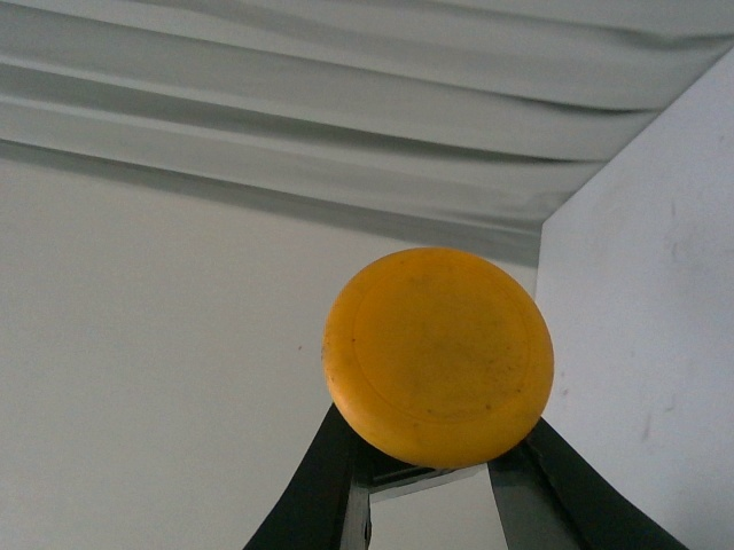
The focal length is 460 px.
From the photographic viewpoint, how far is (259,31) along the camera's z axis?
455 mm

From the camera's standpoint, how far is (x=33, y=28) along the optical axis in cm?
50.5

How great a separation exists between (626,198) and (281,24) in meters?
0.467

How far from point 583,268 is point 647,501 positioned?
13.06 inches

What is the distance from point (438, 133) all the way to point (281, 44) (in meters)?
0.223

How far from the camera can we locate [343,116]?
1.872 ft

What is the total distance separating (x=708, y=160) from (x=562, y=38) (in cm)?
19.0

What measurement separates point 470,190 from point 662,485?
19.13 inches

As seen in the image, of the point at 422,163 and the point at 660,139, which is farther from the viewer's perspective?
the point at 422,163

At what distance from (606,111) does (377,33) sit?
11.56 inches

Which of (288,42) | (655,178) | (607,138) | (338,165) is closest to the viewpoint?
(288,42)

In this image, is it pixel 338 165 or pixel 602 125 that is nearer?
pixel 602 125

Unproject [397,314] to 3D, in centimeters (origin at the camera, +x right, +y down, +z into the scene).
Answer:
(0.5, 0.5, 7.2)

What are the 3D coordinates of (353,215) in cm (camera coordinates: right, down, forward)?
(-2.7, -12.3, 86.7)

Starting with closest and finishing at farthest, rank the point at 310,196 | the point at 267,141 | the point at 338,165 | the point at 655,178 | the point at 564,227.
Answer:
the point at 655,178 → the point at 267,141 → the point at 338,165 → the point at 564,227 → the point at 310,196

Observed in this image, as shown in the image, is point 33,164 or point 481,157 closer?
point 481,157

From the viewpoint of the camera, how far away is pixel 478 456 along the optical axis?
0.066 metres

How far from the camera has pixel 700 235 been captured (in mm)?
445

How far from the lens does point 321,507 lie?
6.2 centimetres

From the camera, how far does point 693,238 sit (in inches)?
17.84

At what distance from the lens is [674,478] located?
420 millimetres

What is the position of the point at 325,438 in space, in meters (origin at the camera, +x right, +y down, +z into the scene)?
(-0.007, 0.025, 0.073)

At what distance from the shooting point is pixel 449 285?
0.075 m
